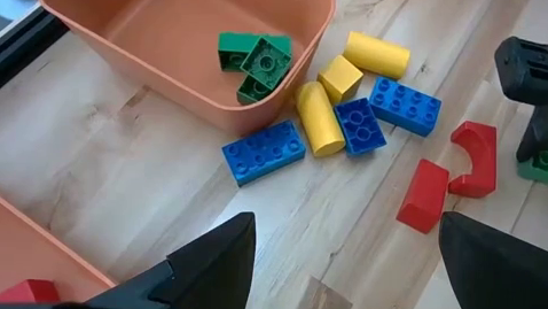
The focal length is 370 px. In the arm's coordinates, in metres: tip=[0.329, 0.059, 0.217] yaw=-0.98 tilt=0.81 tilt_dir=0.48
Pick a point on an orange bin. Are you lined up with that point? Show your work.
Orange bin: at (162, 26)
Spot straight below the gripper: (297, 305)
Gap right in the image ≈ -0.140 m
Gap up in the image ≈ 0.251 m
Image right, in the arm's axes = (cos(yaw), sin(yaw)) = (cos(-0.98), sin(-0.98)) = (0.557, -0.830)
Image up, in the arm's axes = (-sin(yaw), cos(yaw)) = (0.830, 0.557)
Move = gap right × image right + gap up × image up = -0.140 × (0.557, -0.830) + 0.251 × (0.830, 0.557) = (0.130, 0.256) m
Goal = tip + move = (0.329, 0.059) + (0.130, 0.256) = (0.459, 0.315) m
Distance to move = √(0.130² + 0.256²) = 0.287 m
Lined up (within 0.02 m)? 0.287 ≥ 0.02, so no
